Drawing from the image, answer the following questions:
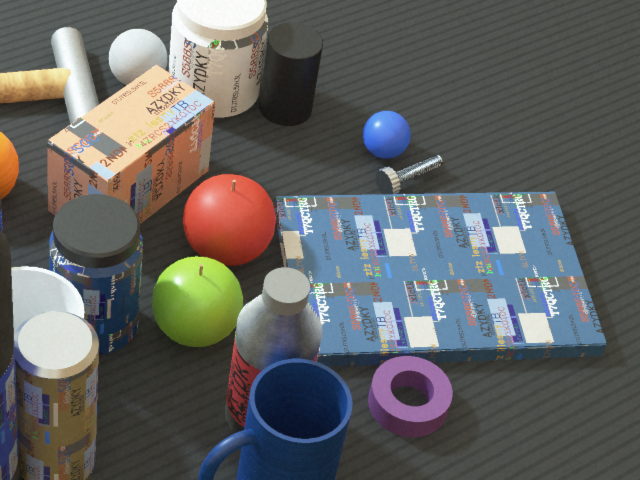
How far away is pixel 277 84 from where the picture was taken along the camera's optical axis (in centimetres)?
123.1

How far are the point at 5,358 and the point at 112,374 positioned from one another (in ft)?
0.696

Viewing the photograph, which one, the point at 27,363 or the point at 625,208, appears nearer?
the point at 27,363

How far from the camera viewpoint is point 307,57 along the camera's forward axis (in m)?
1.209

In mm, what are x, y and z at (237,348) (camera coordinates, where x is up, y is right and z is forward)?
(-72, -55, 988)

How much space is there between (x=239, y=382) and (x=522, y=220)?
0.316 m

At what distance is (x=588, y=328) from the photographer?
1133 millimetres

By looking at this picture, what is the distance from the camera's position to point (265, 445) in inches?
36.82

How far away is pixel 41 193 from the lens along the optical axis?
117.5 centimetres

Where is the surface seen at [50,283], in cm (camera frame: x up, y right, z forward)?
(-3.0, -18.5, 101.8)

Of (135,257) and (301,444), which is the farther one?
(135,257)

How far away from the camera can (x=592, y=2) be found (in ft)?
4.707

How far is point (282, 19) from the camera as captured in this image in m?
1.358

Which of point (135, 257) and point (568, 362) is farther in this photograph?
point (568, 362)

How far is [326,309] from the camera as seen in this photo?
3.649 ft

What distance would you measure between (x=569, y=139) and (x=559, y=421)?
1.008 feet

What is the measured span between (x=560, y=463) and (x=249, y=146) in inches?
14.83

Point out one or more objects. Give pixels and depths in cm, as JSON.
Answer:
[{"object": "book", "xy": [440, 276], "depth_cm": 114.9}]
